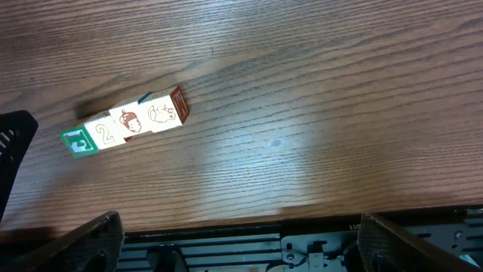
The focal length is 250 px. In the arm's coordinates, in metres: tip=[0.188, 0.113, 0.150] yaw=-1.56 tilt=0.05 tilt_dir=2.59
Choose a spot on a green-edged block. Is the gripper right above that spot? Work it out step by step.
Green-edged block: at (76, 138)
Where the gripper would land: (244, 97)
Error right in the image ≈ -0.160 m
Error up in the image ≈ -0.034 m
Image right, in the arm's axes = (cos(yaw), sin(yaw)) = (cos(-1.56), sin(-1.56)) = (0.011, -1.000)
Image up, in the arm's axes = (-sin(yaw), cos(yaw)) = (1.000, 0.011)
Move = error right × image right + error up × image up = -0.160 × (0.011, -1.000) + (-0.034) × (1.000, 0.011) = (-0.036, 0.160) m
New position = tip + move = (0.188, 0.113) + (-0.036, 0.160) = (0.152, 0.273) m
Distance to move = √((-0.036)² + 0.160²) = 0.164 m
Lined up (within 0.02 m)? 0.164 ≥ 0.02, so no
